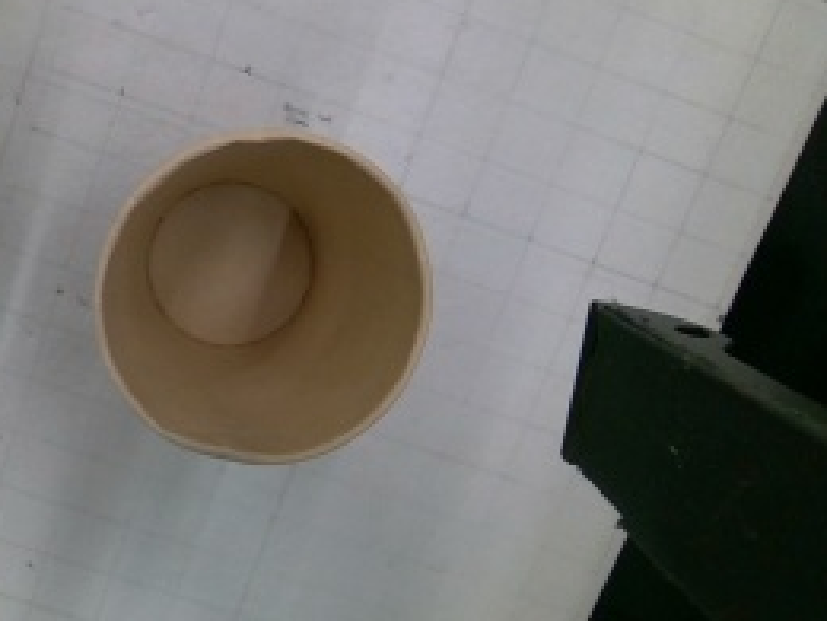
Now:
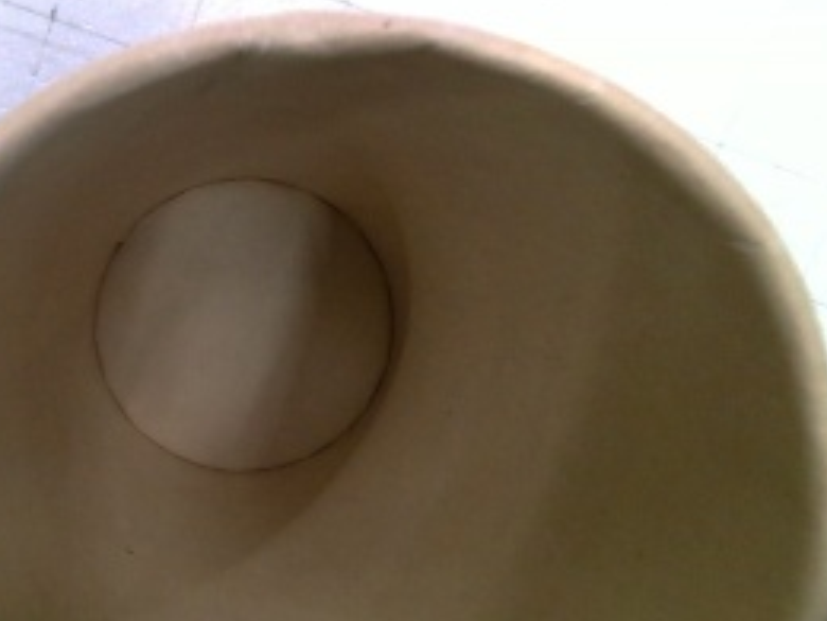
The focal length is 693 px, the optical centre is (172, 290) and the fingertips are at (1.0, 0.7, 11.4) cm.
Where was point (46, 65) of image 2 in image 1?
[117, 121]
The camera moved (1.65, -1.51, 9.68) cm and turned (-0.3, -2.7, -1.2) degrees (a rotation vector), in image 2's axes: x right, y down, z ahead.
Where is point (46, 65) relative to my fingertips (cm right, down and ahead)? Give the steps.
In image 1: (117, 121)
Lens distortion: small
Without the rotation = (117, 121) rotated by (0.3, 2.7, 1.2) degrees = (153, 117)
Disparity in x = 153 - 46 = 107 px
Pixels from centre = 153 - 172 = -19 px
Depth = (focal length · move right - pixels from centre · move ahead) / disparity = (693 · 1.65 - (-19) · 9.68) / 107 = (1143.45 - (-183.92)) / 107 = 1327.37 / 107 = 12.4 cm
Right of the camera = (x - centre x) · depth / focal length = (46 - 172) · 12.4 / 693 = -2.3 cm
Down from the camera = (y - centre y) · depth / focal length = (65 - 290) · 12.4 / 693 = -4.0 cm
From the fingertips = (right, down, depth) - fingertips = (-2.3, -4.0, 12.4) - (1.0, 0.7, 11.4) = (-3.3, -4.7, 1.0) cm
Between the fingers? no
